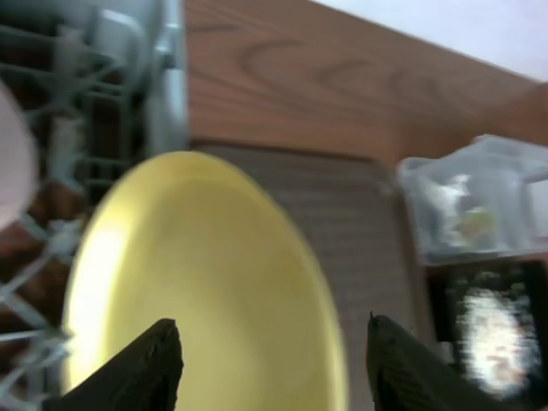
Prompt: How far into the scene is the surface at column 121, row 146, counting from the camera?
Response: Looks like 28.0 centimeters.

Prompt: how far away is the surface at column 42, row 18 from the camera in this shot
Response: I'd say 25.2 centimeters.

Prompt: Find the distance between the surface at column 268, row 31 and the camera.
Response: The camera is 40.7 centimeters from the surface at column 268, row 31.

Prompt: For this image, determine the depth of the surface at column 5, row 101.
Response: I'd estimate 18.2 centimeters.

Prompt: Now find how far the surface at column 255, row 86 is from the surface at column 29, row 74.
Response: I'd say 20.1 centimeters.

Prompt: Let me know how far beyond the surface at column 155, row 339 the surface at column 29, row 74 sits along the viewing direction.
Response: 17.0 centimeters behind.

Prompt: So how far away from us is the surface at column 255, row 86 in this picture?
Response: Estimated at 38.1 centimeters.

